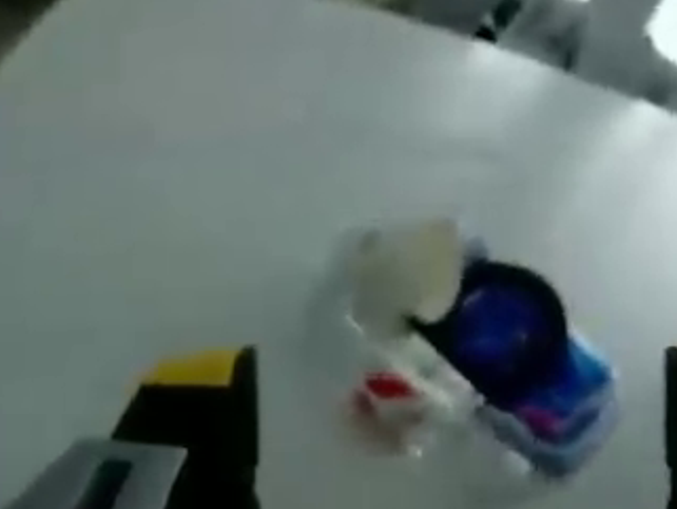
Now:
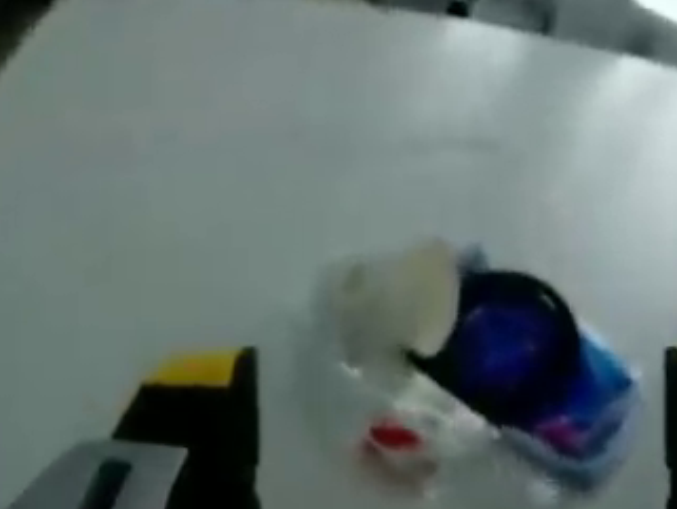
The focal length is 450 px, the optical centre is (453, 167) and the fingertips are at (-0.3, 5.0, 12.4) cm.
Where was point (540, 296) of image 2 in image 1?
[537, 288]
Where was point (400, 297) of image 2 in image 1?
[408, 266]
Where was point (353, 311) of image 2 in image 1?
[364, 272]
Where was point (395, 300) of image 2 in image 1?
[403, 268]
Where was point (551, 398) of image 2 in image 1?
[536, 383]
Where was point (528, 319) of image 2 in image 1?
[523, 305]
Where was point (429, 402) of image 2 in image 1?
[425, 367]
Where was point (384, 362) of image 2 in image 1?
[387, 323]
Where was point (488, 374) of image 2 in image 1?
[480, 353]
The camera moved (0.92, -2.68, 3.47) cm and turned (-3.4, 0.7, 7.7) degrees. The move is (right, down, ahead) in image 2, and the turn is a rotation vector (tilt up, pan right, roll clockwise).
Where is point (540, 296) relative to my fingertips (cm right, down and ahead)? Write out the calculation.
Same point in image 1: (537, 288)
Lens distortion: small
With the camera's turn undone = (537, 288) rotated by (3.4, -0.7, -7.7) degrees = (544, 248)
Shift in y = 248 - 296 = -48 px
Pixels from centre = 248 - 167 = 81 px
Depth = (focal length * move down - pixels from centre * move ahead) / shift = (450 * (-2.68) - 81 * 3.47) / (-48) = (-1206 - 281.07) / (-48) = -1487.07 / (-48) = 31.0 cm
Right of the camera ≈ 6.3 cm
Down from the camera ≈ 9.3 cm
Offset = (right, down, depth) - fingertips = (6.3, 9.3, 31.0) - (-0.3, 5.0, 12.4) = (6.6, 4.3, 18.6) cm
Between the fingers? no
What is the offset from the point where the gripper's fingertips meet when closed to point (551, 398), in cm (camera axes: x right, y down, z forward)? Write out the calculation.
Same point in image 1: (536, 383)
Lens distortion: too large to triangulate
Depth by eye ≈ 27.6 cm
Right of the camera ≈ 6.7 cm
Down from the camera ≈ 15.9 cm
Offset = (right, down, depth) - fingertips = (6.7, 15.9, 27.6) - (-0.3, 5.0, 12.4) = (7.0, 10.9, 15.2) cm
Between the fingers? no
